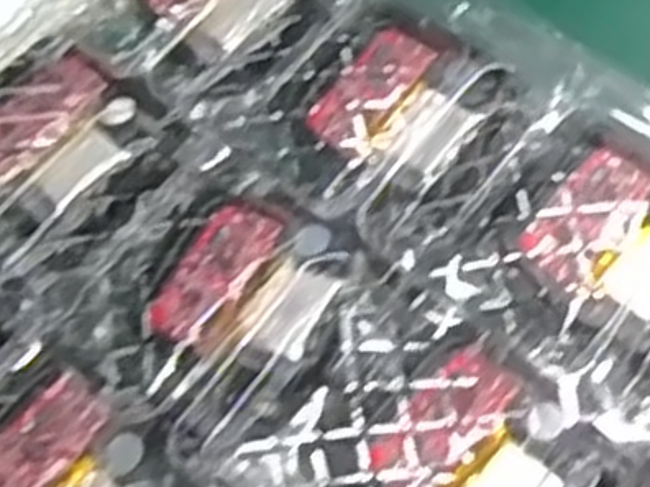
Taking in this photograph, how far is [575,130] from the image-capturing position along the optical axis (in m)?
0.230

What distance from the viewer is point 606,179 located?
0.730 feet

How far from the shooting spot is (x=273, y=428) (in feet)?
0.689

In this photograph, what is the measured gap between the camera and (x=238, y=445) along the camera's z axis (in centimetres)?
20.8

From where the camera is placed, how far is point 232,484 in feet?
0.669

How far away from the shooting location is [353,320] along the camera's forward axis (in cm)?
21.2

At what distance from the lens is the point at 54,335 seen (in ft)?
0.734

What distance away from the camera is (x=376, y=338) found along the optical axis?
20.9 cm

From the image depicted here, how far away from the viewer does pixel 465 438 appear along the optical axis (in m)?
0.197
